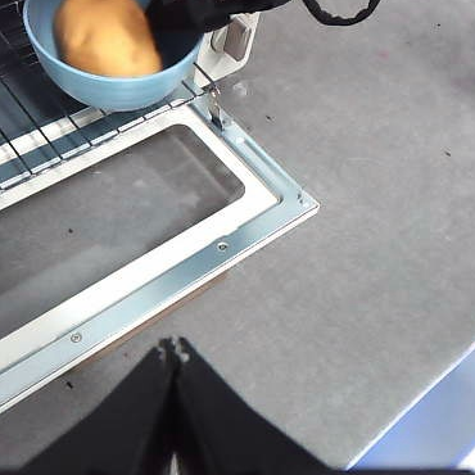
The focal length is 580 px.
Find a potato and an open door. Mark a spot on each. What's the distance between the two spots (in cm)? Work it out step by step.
Potato: pixel (105, 28), depth ≈ 38.5 cm
Open door: pixel (93, 245), depth ≈ 45.2 cm
Gap in the image plane ≈ 14.5 cm
Depth gap = 45.2 − 38.5 = 6.7 cm
Straight-line distance = √(gap in the image plane² + depth gap²) = √(14.5² + 6.7²) = 16.0 cm
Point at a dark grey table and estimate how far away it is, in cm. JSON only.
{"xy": [394, 188], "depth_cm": 50.6}
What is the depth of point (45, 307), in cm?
42.3
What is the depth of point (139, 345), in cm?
41.4
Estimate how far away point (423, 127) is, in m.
0.545
